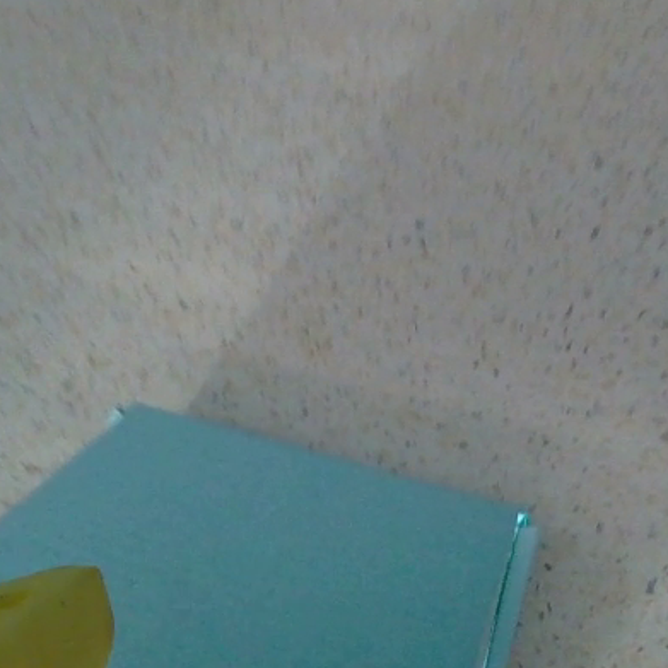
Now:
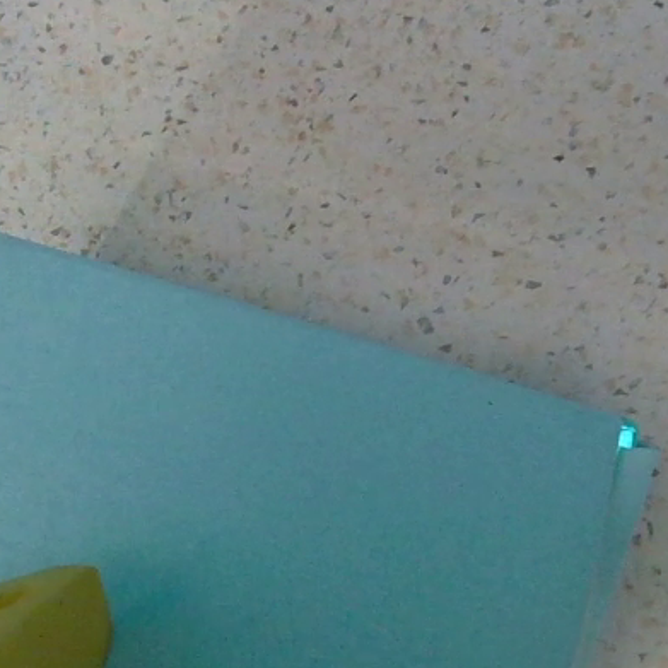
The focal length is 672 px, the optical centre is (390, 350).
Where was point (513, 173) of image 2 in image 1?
[447, 374]
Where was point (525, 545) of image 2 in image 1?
[444, 590]
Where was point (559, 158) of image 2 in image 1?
[475, 363]
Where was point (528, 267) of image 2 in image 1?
[459, 433]
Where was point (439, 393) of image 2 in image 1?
[397, 509]
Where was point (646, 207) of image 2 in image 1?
[531, 393]
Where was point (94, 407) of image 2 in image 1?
[195, 520]
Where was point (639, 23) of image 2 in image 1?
[519, 281]
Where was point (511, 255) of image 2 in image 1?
[448, 426]
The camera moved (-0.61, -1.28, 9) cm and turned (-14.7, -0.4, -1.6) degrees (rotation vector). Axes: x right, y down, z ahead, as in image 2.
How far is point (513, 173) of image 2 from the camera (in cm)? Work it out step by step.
In image 1: (447, 374)
Lens distortion: small
Corrected for the turn = (447, 374) rotated by (14.7, 0.4, 1.6) degrees = (455, 201)
Parallax in x = 455 - 513 = -58 px
Pixels from centre = 455 - 390 = 65 px
Depth = (focal length · move right - pixels from centre · move ahead) / parallax = (672 · (-0.61) - 65 · 9) / (-58) = (-409.92 - 585) / (-58) = -994.92 / (-58) = 17.2 cm
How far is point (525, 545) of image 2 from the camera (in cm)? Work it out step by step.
In image 1: (444, 590)
Lens distortion: small
Corrected for the turn = (444, 590) rotated by (14.7, 0.4, 1.6) degrees = (442, 410)
Parallax in y = 410 - 545 = -135 px
Pixels from centre = 410 - 350 = 60 px
Depth = (focal length · move down - pixels from centre · move ahead) / parallax = (672 · (-1.28) - 60 · 9) / (-135) = (-860.16 - 540) / (-135) = -1400.16 / (-135) = 10.4 cm
